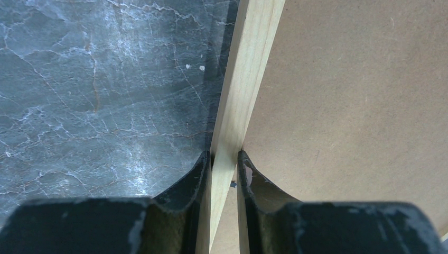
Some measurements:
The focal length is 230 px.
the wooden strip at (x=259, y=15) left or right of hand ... right
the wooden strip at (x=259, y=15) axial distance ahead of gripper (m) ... 0.017
